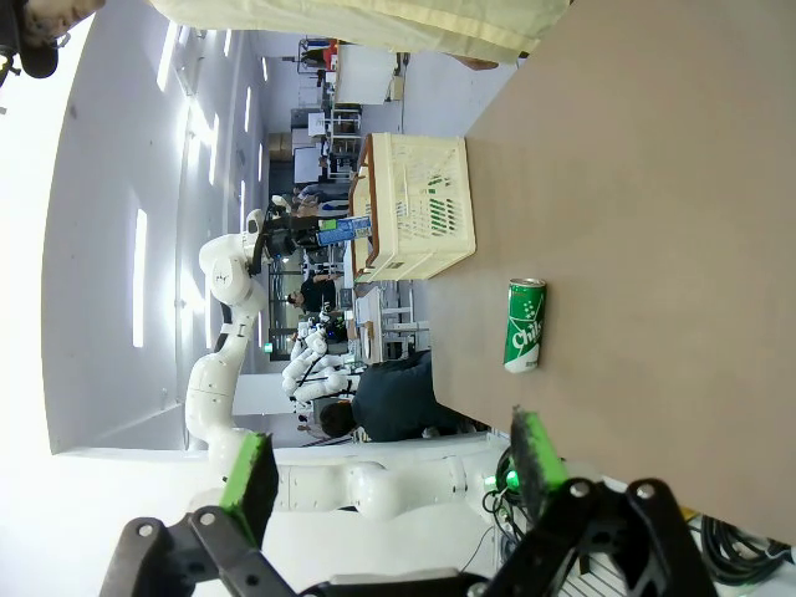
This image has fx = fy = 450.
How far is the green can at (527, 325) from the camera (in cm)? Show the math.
Actual size ~ 4.9 cm
Edge pixels: (507, 324), (541, 327)
Apparent size = sqrt((541 - 507)**2 + (327 - 324)**2) = 34 px
Depth = focal length * actual size / apparent size = 450 * 4.9 / 34 = 64.9 cm
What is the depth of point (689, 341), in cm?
35.8
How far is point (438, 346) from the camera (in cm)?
117.7
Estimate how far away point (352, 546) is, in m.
1.53
